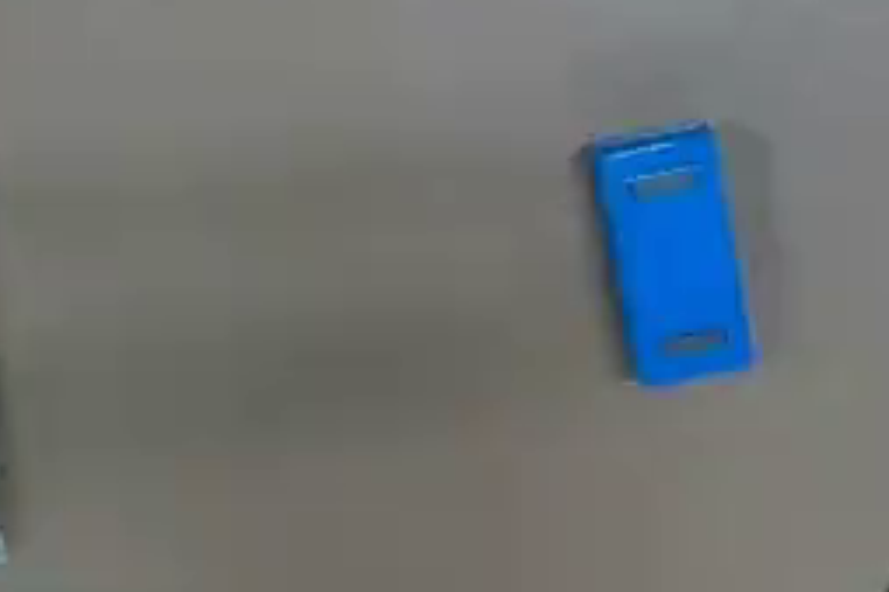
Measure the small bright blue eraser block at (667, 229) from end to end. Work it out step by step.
Physical size: about 10.8 cm
Edge pixels: (651, 134), (694, 375)
Size in the image = sqrt((694 - 651)^2 + (375 - 134)^2) = 245 px
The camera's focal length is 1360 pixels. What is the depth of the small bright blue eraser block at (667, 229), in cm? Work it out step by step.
Distance = focal length * physical size / size in the image = 1360 * 10.8 / 245 = 60.0 cm
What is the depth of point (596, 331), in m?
0.626
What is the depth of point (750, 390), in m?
0.629
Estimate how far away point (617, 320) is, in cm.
62.6
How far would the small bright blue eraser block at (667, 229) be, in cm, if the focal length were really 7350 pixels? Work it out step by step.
Distance = focal length * physical size / size in the image = 7350 * 10.8 / 245 = 324.0 cm
